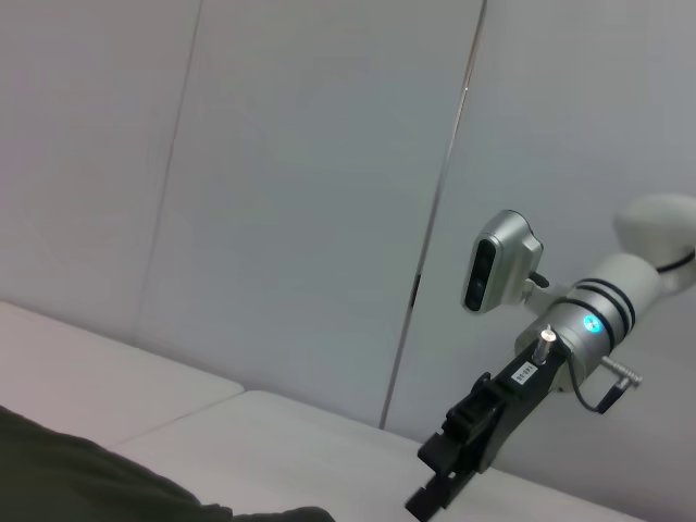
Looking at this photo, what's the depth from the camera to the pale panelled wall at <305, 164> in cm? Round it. The pale panelled wall at <305, 164> appears at a camera distance of 82 centimetres.
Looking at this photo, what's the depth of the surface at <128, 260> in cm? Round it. The surface at <128, 260> appears at a camera distance of 91 centimetres.
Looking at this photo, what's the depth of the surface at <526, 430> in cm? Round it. The surface at <526, 430> appears at a camera distance of 75 centimetres.
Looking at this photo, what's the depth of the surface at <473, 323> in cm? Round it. The surface at <473, 323> appears at a camera distance of 77 centimetres.
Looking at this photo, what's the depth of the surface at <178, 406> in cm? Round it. The surface at <178, 406> appears at a camera distance of 72 centimetres.
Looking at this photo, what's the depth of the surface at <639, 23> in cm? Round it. The surface at <639, 23> appears at a camera distance of 71 centimetres.
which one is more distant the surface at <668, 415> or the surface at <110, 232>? Out of the surface at <668, 415> and the surface at <110, 232>, the one further from the camera is the surface at <110, 232>.
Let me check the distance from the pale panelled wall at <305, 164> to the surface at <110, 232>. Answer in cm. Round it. The distance separating the pale panelled wall at <305, 164> and the surface at <110, 232> is roughly 30 centimetres.
